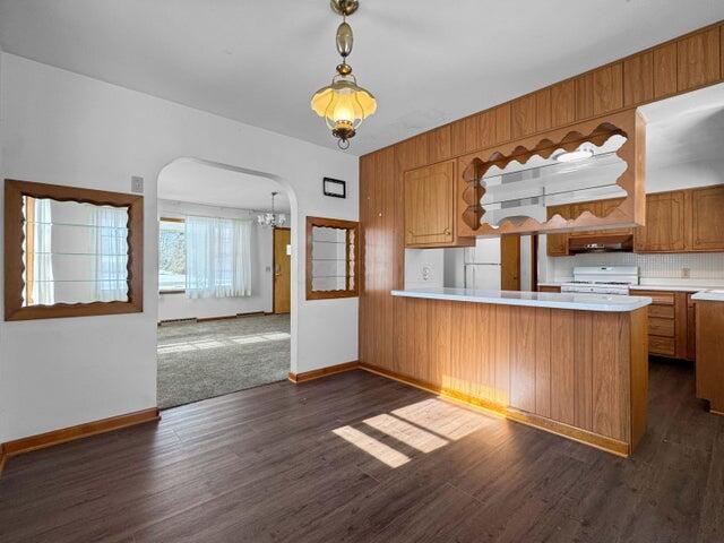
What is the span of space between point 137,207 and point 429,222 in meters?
2.57

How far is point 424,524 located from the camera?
162 centimetres

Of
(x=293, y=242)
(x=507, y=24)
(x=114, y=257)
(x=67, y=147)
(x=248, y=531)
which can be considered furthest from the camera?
(x=293, y=242)

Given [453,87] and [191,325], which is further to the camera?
[191,325]

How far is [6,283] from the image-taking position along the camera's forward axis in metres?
2.23

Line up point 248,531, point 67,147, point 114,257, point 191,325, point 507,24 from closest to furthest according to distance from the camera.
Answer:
1. point 248,531
2. point 507,24
3. point 67,147
4. point 114,257
5. point 191,325

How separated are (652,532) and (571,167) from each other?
260 centimetres

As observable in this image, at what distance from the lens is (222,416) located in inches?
111

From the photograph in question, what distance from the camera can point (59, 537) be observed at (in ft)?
5.05

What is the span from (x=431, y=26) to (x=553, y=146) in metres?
1.38

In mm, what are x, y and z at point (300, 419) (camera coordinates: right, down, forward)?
(-495, 1186, 2770)

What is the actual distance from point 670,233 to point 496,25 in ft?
14.1

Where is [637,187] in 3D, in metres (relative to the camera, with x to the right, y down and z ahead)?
(1.85, -0.57, 2.31)

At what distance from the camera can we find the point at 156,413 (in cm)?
278

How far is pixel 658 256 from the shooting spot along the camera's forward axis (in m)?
4.89

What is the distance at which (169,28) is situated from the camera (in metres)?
2.02

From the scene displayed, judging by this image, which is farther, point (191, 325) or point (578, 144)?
point (191, 325)

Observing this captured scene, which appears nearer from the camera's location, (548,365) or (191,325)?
(548,365)

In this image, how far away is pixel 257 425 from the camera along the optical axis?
2.65m

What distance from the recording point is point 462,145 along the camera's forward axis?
3232mm

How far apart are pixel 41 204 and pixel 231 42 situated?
2.50 metres

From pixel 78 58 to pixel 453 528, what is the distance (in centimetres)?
356

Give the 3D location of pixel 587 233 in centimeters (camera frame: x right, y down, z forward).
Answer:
(334, -56, 509)
